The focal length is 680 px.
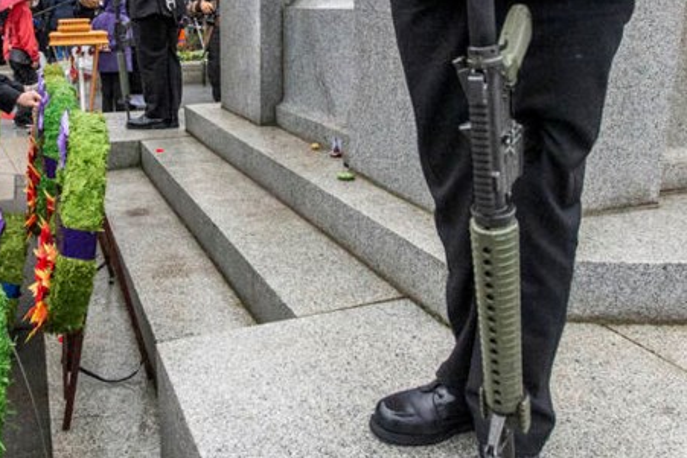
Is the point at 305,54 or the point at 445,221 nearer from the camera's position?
the point at 445,221

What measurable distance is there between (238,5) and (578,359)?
385 cm

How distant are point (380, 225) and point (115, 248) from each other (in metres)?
1.39

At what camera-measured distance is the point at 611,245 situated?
2.44 meters

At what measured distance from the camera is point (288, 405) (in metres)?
1.84

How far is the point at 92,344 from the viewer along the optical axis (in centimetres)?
308

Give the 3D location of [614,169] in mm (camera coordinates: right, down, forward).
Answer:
(1007, -240, 2712)

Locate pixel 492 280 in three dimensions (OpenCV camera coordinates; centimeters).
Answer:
(23, 8, 116)

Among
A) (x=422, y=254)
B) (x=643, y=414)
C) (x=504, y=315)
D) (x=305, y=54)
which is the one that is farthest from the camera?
(x=305, y=54)

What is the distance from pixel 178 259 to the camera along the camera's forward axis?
3.57m

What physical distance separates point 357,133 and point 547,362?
1.98 metres

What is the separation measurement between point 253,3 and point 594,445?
150 inches

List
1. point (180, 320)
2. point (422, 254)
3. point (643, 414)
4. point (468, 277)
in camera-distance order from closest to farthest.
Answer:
1. point (468, 277)
2. point (643, 414)
3. point (422, 254)
4. point (180, 320)

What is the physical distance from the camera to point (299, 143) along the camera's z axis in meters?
4.26

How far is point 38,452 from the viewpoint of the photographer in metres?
2.65

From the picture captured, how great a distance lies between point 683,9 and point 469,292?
1723 mm

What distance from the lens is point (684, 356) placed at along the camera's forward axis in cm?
221

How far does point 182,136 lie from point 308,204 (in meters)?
2.58

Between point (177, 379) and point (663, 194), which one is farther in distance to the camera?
point (663, 194)

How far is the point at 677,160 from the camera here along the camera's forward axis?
310cm

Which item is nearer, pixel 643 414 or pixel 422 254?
pixel 643 414

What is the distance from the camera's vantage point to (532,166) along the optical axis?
1359 millimetres

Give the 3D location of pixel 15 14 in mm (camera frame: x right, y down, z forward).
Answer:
(-4792, -3127, 9052)
